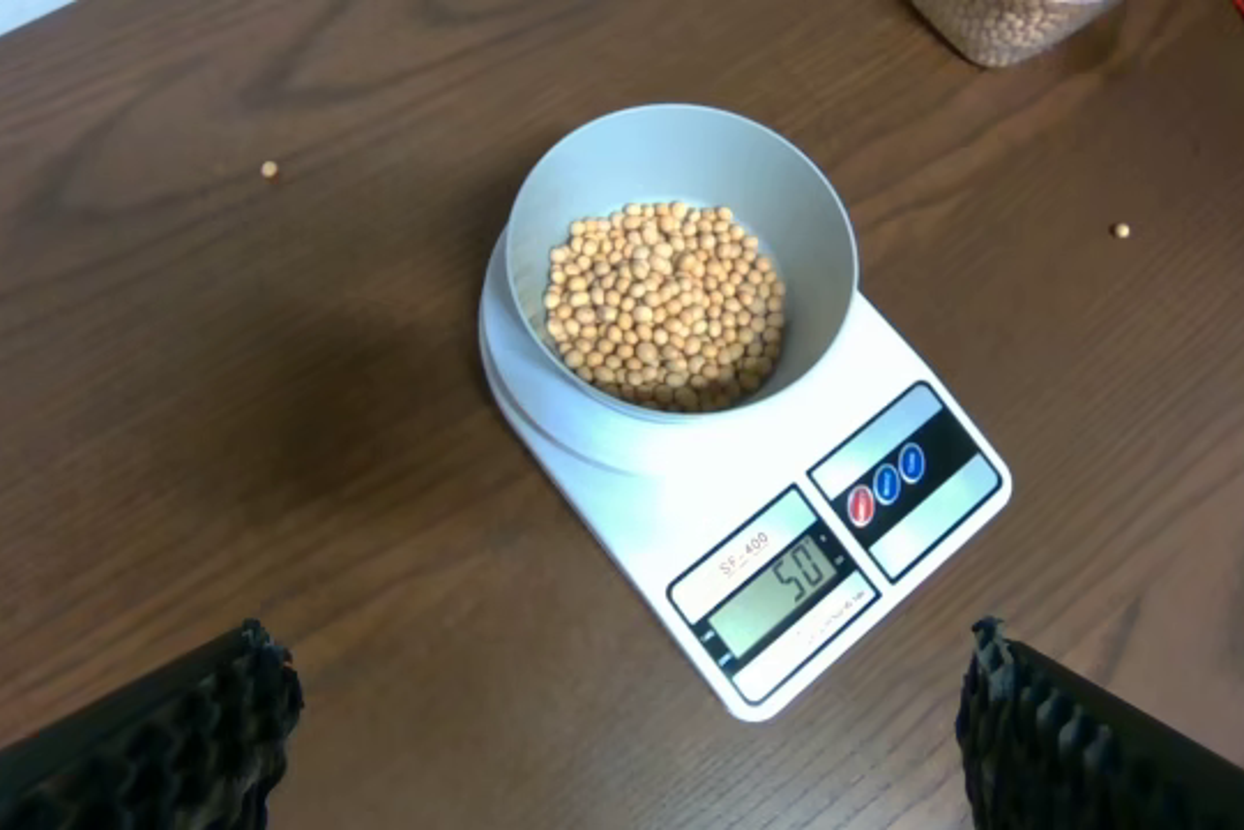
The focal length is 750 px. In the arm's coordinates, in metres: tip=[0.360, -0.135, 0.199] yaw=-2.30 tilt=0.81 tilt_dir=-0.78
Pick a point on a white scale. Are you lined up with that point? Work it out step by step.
White scale: pixel (779, 517)
Where the gripper would land if it went straight down: (599, 685)
Offset right in the image ≈ 0.068 m
Offset up in the image ≈ 0.062 m
Image right, in the arm's axes = (cos(yaw), sin(yaw)) = (cos(-2.30), sin(-2.30)) = (-0.666, -0.746)
Image up, in the arm's axes = (-sin(yaw), cos(yaw)) = (0.746, -0.666)
Move = offset right × image right + offset up × image up = 0.068 × (-0.666, -0.746) + 0.062 × (0.746, -0.666) = (0.001, -0.092) m
New position = tip + move = (0.360, -0.135) + (0.001, -0.092) = (0.361, -0.227) m
Length of the move = √(0.001² + (-0.092)²) = 0.092 m
Lined up (within 0.02 m)? 0.092 ≥ 0.02, so no
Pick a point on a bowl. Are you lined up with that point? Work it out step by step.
Bowl: pixel (687, 153)
Where the gripper would land if it went straight down: (599, 685)
Offset right in the image ≈ 0.027 m
Offset up in the image ≈ 0.190 m
Image right, in the arm's axes = (cos(yaw), sin(yaw)) = (cos(-2.30), sin(-2.30)) = (-0.666, -0.746)
Image up, in the arm's axes = (-sin(yaw), cos(yaw)) = (0.746, -0.666)
Move = offset right × image right + offset up × image up = 0.027 × (-0.666, -0.746) + 0.190 × (0.746, -0.666) = (0.124, -0.147) m
New position = tip + move = (0.360, -0.135) + (0.124, -0.147) = (0.484, -0.282) m
Length of the move = √(0.124² + (-0.147)²) = 0.192 m
Lined up (within 0.02 m)? 0.192 ≥ 0.02, so no
